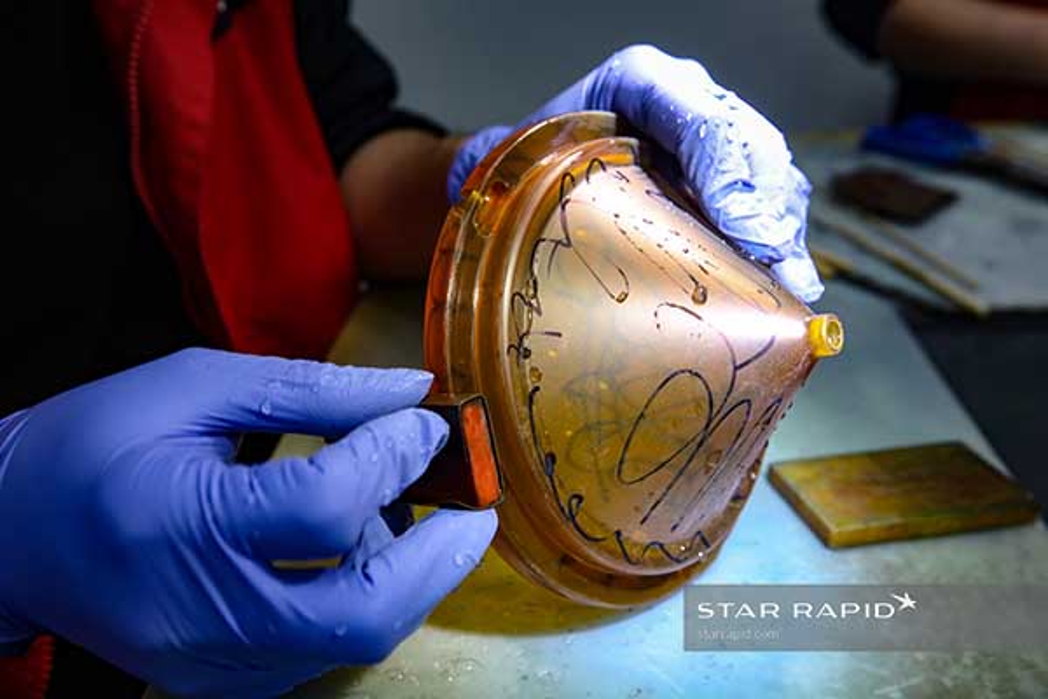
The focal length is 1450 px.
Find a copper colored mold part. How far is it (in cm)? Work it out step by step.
Pixel: (610, 357)
Edge pixels: (551, 119), (669, 591)
Apparent span = √((669 - 551)² + (591 - 119)²) = 487 px
Real span ≈ 18.9 cm
Distance = focal length · real span / apparent span = 1450 · 18.9 / 487 = 56.3 cm
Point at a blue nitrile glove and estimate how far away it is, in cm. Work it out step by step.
Pixel: (703, 151)
Edge pixels: (570, 88), (804, 214)
Apparent span = √((804 - 570)² + (214 - 88)²) = 266 px
Real span ≈ 11.3 cm
Distance = focal length · real span / apparent span = 1450 · 11.3 / 266 = 61.6 cm
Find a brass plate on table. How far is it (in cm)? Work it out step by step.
Pixel: (902, 495)
Edge pixels: (772, 484), (1031, 495)
Apparent span = √((1031 - 772)² + (495 - 484)²) = 259 px
Real span ≈ 11.9 cm
Distance = focal length · real span / apparent span = 1450 · 11.9 / 259 = 66.6 cm
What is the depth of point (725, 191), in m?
0.602
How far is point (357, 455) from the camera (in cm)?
51.2
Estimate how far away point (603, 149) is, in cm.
59.8
